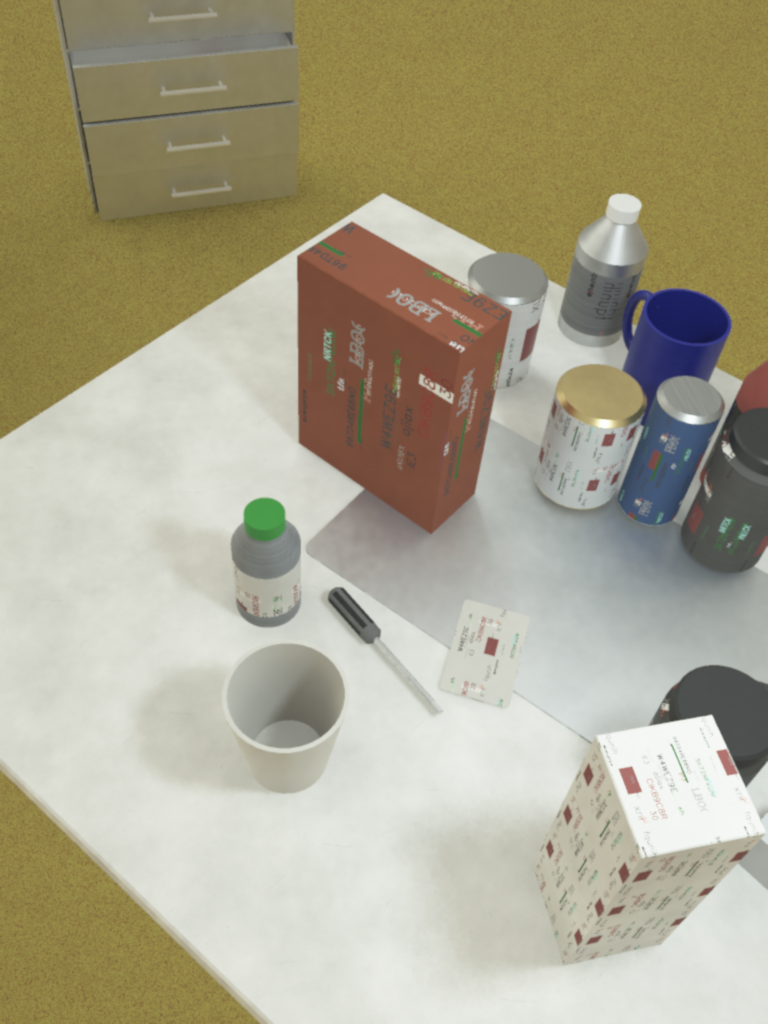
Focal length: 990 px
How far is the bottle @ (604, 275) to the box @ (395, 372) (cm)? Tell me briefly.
The real-world distance between the bottle @ (604, 275) and the box @ (395, 372) is approximately 30.8 cm.
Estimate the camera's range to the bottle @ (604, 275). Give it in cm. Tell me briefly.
From the viewpoint of this photo, the bottle @ (604, 275) is 94.3 cm away.
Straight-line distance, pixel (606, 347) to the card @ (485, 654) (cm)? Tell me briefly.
Going straight from pixel (606, 347) to the card @ (485, 654) covers 39.9 cm.
